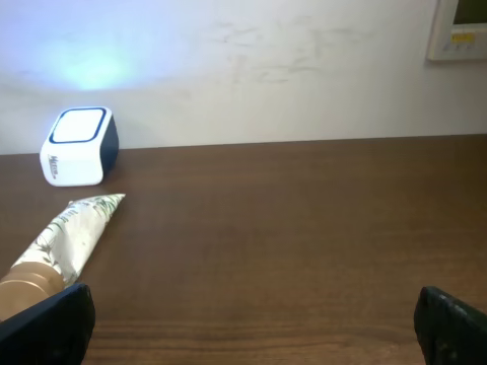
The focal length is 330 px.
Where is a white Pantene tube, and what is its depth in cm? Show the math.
Location: (47, 269)
Edges: (37, 236), (80, 273)
Size in the image = √((80 − 37)² + (273 − 236)²) = 57 px
True size ≈ 5.6 cm
Distance = focal length × true size ÷ size in the image = 330 × 5.6 ÷ 57 = 32.4 cm
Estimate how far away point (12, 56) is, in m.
0.54
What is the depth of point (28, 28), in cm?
52.5
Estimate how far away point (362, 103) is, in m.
0.61
